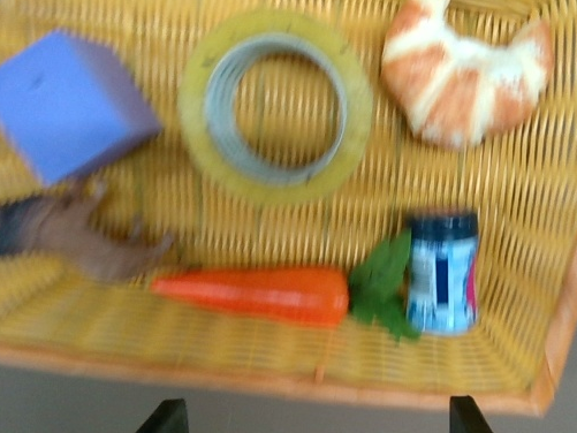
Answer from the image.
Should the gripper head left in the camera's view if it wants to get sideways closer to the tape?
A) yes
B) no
A)
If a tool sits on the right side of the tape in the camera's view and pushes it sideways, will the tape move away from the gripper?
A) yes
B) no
A)
